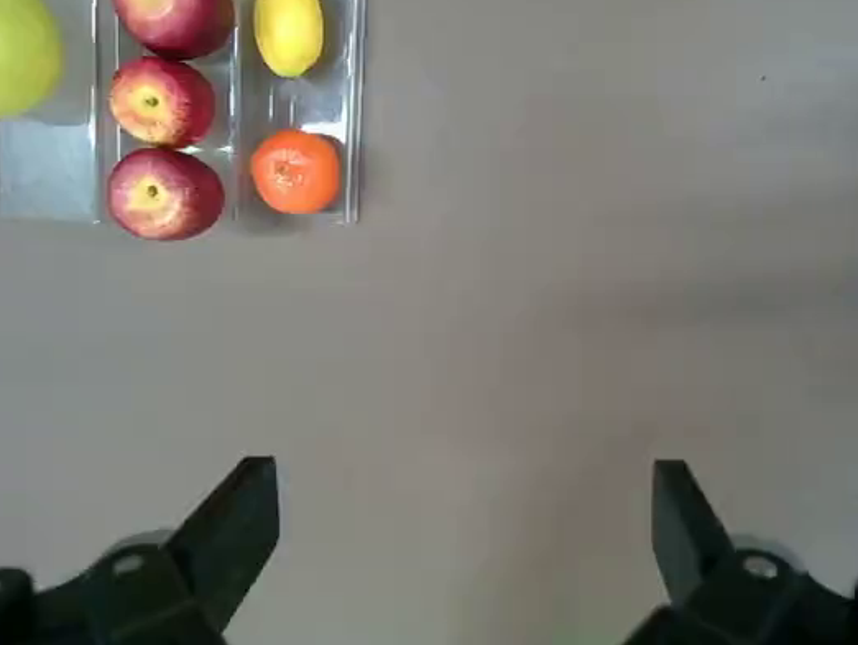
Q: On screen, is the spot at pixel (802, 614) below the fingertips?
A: yes
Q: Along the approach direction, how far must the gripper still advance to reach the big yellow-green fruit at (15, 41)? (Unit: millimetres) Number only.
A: 268
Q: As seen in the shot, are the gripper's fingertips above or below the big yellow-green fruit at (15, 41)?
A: below
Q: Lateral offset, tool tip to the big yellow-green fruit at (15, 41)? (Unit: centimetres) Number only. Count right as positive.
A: -31.0
